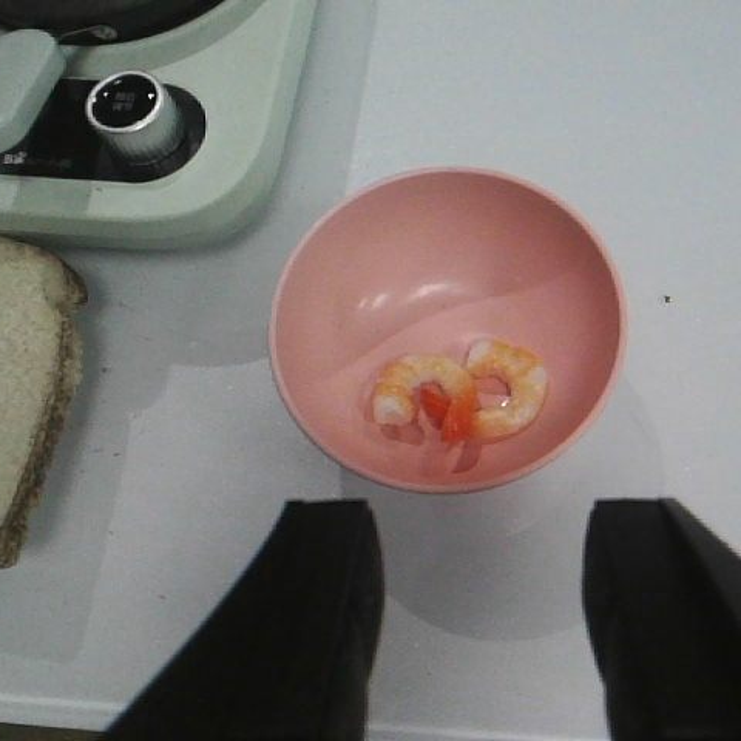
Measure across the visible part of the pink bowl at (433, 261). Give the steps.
Real span ~ 13.3 cm
Edges: (270, 330), (625, 330)
Span in the image = 625 - 270 = 355 px
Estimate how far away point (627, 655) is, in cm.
8.6
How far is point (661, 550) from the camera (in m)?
0.099
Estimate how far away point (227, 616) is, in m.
0.086
